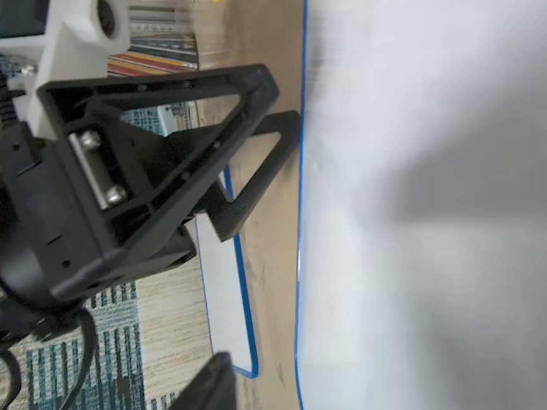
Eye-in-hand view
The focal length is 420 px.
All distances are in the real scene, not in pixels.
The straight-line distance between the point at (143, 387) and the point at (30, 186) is 66.2 centimetres.
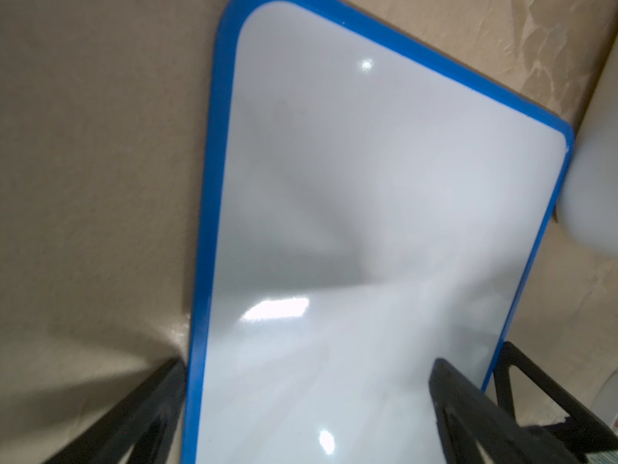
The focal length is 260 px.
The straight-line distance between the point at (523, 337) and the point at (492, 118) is 15.8 centimetres.
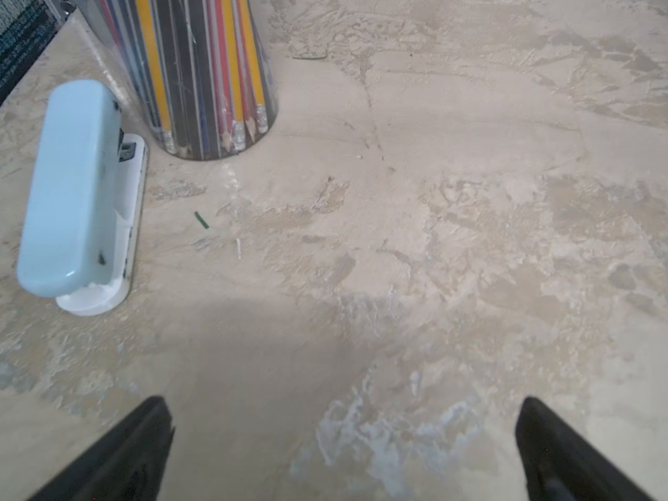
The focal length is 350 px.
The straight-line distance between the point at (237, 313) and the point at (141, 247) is 6.6 centimetres.
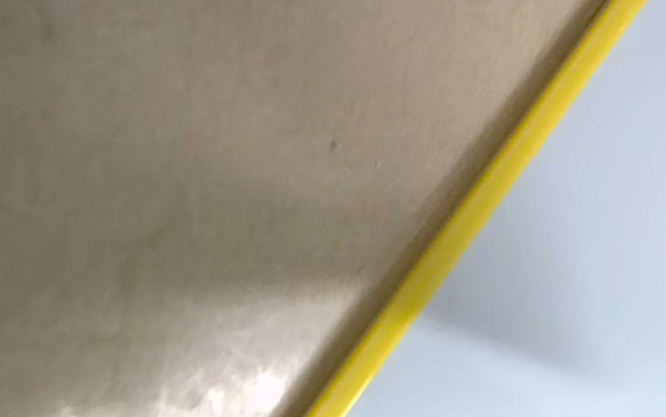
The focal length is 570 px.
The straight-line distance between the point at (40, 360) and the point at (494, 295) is 8.0 centimetres.
